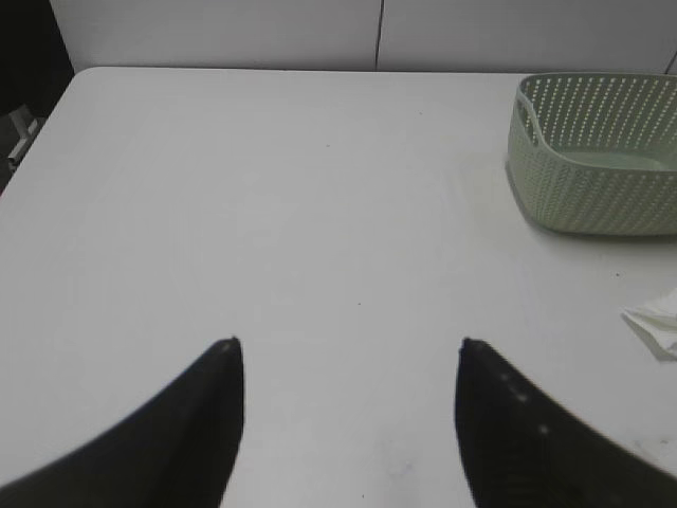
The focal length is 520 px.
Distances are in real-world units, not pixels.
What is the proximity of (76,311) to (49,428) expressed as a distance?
0.092 metres

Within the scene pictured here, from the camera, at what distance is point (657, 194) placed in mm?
419

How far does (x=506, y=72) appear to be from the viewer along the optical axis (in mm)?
736

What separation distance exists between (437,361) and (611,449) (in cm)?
30.7

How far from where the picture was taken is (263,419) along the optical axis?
0.346 m

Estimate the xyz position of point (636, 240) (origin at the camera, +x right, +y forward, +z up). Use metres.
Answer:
(0.263, 0.464, -0.004)

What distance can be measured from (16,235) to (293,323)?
0.261 metres

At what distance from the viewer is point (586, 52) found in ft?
2.389

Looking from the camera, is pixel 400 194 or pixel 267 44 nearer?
pixel 400 194

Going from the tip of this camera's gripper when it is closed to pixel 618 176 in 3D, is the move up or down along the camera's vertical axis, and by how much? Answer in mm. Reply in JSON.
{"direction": "up", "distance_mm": 79}

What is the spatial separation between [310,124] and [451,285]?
0.852 feet

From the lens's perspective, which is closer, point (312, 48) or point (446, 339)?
point (446, 339)

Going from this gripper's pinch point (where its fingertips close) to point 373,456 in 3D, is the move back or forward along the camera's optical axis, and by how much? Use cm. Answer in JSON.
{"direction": "forward", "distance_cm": 21.1}

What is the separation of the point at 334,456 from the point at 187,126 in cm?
39.3

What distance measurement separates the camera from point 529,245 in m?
0.458

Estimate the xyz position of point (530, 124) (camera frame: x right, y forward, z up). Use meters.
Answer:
(0.187, 0.511, 0.110)

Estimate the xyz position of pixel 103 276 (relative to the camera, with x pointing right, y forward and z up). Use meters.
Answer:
(-0.192, 0.426, -0.033)

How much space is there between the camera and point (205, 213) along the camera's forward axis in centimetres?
48.0

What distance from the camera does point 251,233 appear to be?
46.3 cm

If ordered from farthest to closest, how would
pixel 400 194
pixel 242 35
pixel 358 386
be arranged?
pixel 242 35 > pixel 400 194 > pixel 358 386

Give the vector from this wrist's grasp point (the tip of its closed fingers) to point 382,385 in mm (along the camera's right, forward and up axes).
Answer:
(28, 243, -72)

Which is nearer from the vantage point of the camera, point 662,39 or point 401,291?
point 401,291

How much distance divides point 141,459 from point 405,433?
29.5 cm

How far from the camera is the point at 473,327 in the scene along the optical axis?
39.6cm

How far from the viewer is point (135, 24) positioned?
665 millimetres

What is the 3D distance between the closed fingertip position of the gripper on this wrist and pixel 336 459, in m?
0.236

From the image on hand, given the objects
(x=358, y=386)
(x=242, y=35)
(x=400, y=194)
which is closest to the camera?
(x=358, y=386)
